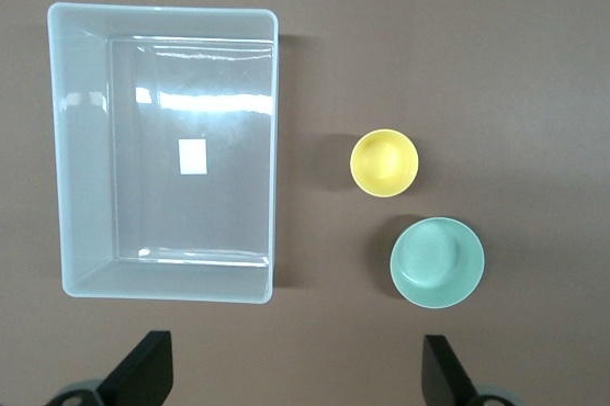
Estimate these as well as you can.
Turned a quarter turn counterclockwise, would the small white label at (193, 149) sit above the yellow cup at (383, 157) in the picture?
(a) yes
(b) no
b
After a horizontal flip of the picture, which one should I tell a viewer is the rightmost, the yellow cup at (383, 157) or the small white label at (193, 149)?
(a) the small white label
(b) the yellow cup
a
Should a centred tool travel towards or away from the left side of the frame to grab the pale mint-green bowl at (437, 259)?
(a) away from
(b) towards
a
